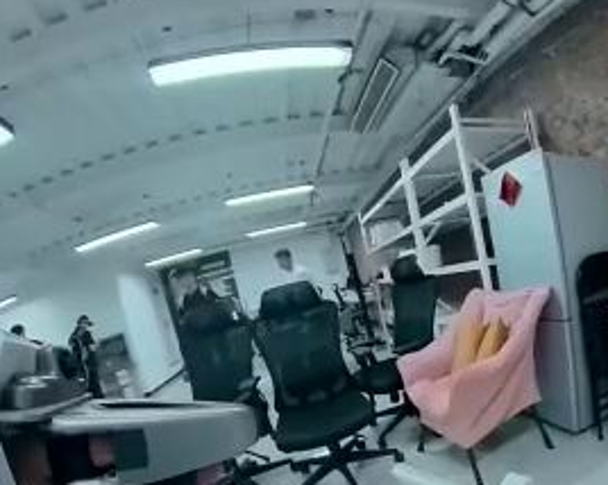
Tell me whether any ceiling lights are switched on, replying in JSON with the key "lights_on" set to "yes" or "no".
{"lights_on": "yes"}
depth from camera for the spot at pixel (425, 98)
In feet, please.
about 10.3 ft
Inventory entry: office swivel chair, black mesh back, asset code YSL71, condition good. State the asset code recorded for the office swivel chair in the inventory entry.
The asset code recorded for the office swivel chair is YSL71.
How far is the spot at pixel (309, 214) beyond the spot at pixel (311, 103) as seen from the camera, in feet?
about 7.7 ft
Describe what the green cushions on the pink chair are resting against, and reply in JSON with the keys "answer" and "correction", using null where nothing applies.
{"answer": "the pink chair's backrest", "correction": "The cushions are yellow-orange, not green."}
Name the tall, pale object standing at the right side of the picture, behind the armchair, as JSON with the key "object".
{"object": "refrigerator"}
Is the camera more than 9.7 ft away from the spot at pixel (543, 248)? True or false?
false
Which is nearer to us in this shot, the chair at (479, 379) or the spot at pixel (509, 80)?
the chair at (479, 379)
